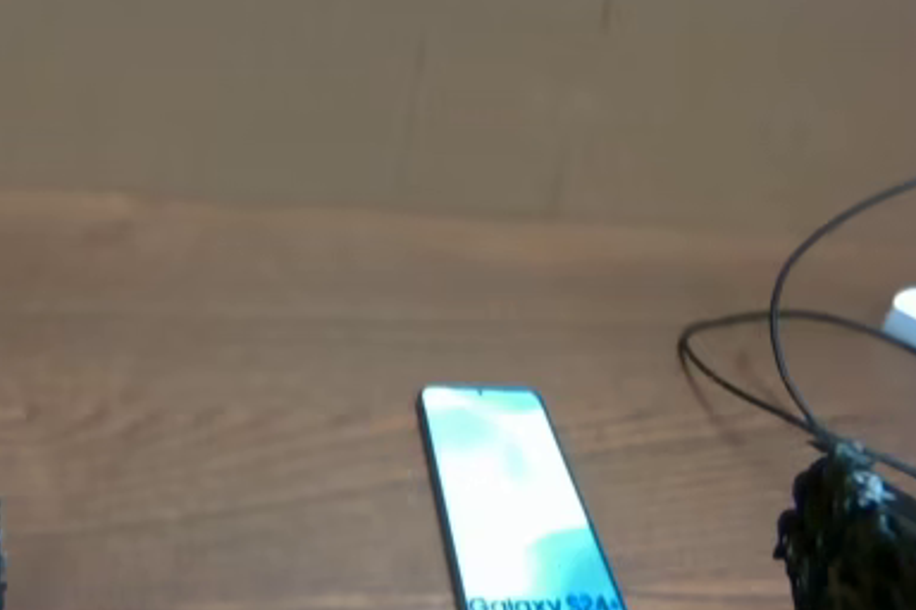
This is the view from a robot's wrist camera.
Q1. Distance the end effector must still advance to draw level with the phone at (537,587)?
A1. 17.4 cm

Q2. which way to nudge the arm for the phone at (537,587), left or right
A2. right

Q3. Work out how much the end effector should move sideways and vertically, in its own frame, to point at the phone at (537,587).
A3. right: 7.6 cm, down: 22.6 cm

